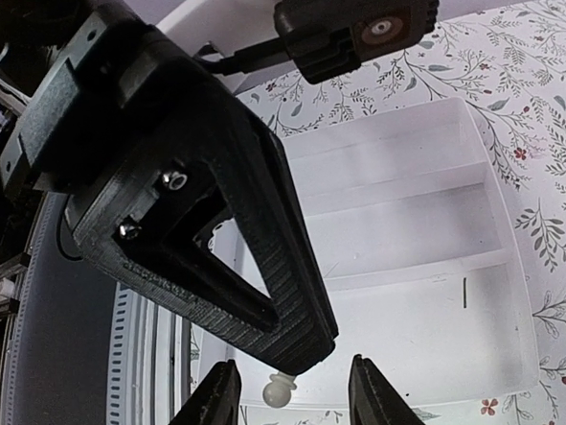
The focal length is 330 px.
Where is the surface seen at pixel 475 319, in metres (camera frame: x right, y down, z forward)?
(0.148, 0.083, 0.213)

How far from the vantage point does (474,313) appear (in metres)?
0.215

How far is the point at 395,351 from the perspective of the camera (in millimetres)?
230

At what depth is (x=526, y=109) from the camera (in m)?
0.271

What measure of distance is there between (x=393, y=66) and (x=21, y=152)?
422 mm

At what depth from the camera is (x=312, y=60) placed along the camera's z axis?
0.098 metres

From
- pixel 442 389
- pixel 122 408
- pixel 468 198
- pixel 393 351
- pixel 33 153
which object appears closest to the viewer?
pixel 33 153

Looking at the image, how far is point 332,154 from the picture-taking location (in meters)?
0.350

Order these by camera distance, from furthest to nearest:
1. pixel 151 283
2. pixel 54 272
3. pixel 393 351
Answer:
1. pixel 54 272
2. pixel 393 351
3. pixel 151 283

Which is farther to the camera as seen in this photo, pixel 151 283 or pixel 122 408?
pixel 122 408

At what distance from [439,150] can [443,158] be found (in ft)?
0.039

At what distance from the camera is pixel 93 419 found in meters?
0.313

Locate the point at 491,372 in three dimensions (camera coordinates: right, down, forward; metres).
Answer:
(0.154, 0.119, 0.188)

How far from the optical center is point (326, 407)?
228mm

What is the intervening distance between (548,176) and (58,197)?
89.6 centimetres

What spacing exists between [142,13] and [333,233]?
0.452 meters

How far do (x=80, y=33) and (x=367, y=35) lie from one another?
0.084m

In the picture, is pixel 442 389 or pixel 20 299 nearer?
pixel 442 389

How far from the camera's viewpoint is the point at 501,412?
0.560ft

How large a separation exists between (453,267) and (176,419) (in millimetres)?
239

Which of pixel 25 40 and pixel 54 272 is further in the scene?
pixel 54 272

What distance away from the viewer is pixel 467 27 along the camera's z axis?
1.192ft

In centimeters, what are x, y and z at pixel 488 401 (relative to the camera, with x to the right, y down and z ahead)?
(15.0, 14.0, 17.9)
